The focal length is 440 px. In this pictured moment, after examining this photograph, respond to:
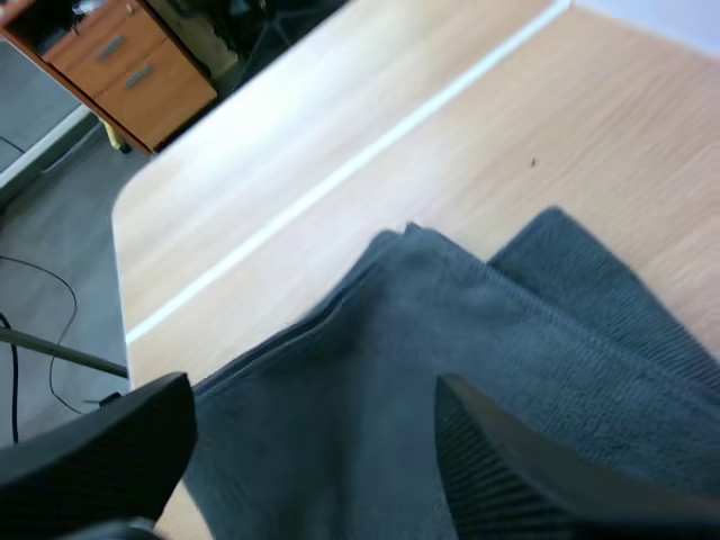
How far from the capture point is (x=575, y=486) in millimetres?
60

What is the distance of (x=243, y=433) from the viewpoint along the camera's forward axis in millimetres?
238

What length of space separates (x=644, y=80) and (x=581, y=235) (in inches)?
5.09

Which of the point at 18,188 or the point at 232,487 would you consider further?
the point at 18,188

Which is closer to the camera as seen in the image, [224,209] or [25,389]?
[224,209]

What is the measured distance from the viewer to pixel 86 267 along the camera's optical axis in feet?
5.409

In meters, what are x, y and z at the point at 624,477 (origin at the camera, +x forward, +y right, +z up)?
(0.065, 0.039, -0.031)

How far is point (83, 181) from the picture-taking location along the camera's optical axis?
6.570ft

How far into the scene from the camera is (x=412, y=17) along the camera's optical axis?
15.93 inches

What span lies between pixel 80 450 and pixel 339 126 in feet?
1.131

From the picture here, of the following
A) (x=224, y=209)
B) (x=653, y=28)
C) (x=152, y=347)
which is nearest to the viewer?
(x=653, y=28)

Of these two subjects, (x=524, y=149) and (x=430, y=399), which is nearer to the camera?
(x=430, y=399)

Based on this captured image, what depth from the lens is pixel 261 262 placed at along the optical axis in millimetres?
339

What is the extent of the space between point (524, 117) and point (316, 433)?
241mm

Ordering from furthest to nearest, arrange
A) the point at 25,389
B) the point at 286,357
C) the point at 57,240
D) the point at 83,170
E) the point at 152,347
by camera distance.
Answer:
the point at 83,170 > the point at 57,240 > the point at 25,389 > the point at 152,347 > the point at 286,357

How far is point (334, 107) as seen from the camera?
0.391 m

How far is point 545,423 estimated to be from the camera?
18.7 centimetres

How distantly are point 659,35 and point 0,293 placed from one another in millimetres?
2432

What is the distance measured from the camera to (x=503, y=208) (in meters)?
0.268

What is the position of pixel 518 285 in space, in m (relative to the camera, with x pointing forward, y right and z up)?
(0.218, 0.077, -0.006)

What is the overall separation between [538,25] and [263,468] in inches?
14.15

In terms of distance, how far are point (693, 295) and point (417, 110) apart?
22.7cm

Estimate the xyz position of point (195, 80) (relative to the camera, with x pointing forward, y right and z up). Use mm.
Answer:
(1677, -657, 750)
